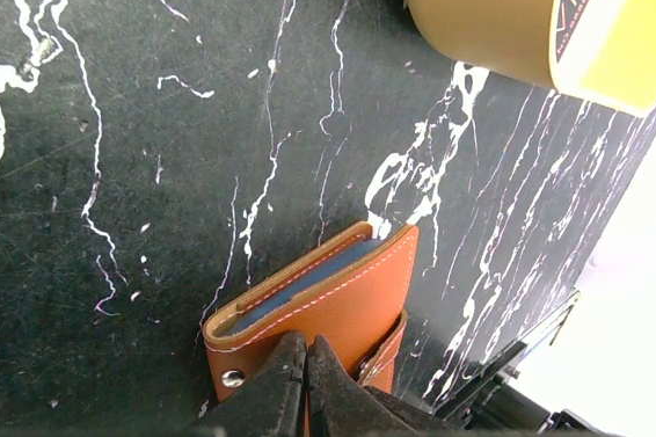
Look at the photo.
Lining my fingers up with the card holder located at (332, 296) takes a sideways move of 9 millimetres to the right.
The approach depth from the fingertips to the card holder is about 8 millimetres.
